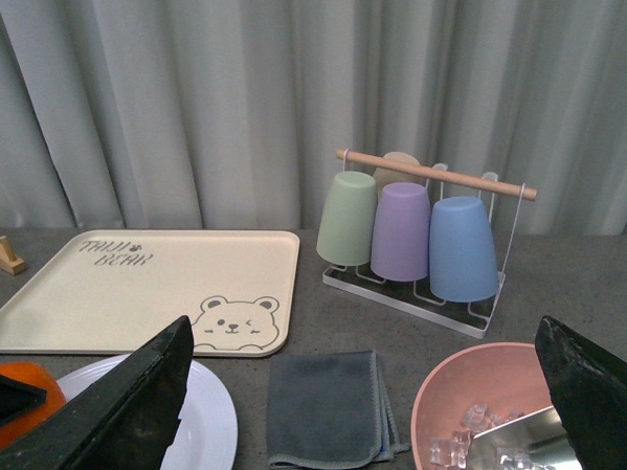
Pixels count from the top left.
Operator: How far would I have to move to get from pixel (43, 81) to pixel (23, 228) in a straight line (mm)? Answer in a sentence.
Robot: The direct distance between pixel (43, 81) and pixel (23, 228) works out to 308 mm.
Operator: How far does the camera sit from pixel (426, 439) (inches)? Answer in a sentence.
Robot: Pixel (426, 439) appears at a camera distance of 12.8 in.
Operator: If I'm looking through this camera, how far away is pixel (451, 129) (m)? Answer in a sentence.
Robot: From the lens, pixel (451, 129) is about 0.686 m away.
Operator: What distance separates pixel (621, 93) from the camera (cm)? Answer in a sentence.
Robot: The distance between the lens and pixel (621, 93) is 62.4 cm.
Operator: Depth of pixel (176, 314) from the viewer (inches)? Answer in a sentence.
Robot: Looking through the camera, pixel (176, 314) is about 21.9 in away.
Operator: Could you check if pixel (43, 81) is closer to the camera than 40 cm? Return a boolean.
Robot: False
